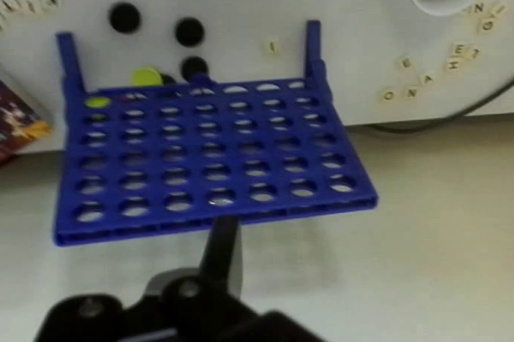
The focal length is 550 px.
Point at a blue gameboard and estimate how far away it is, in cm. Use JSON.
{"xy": [195, 163], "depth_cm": 46.7}
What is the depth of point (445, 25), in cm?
65.7
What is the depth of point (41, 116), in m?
0.60
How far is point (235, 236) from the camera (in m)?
0.14
